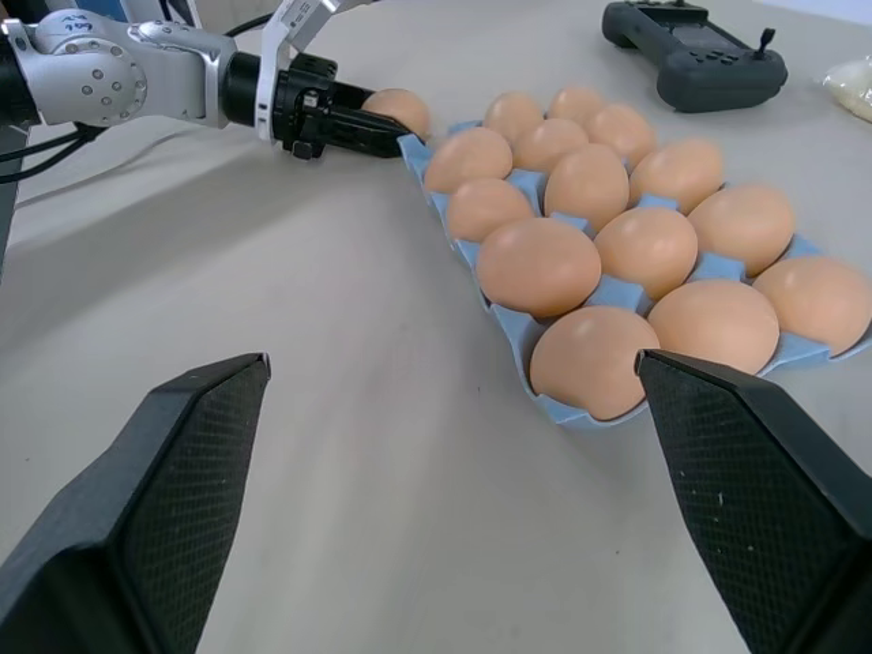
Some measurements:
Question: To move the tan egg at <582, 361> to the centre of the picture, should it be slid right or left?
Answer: left

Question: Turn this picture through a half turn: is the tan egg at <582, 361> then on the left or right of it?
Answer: left

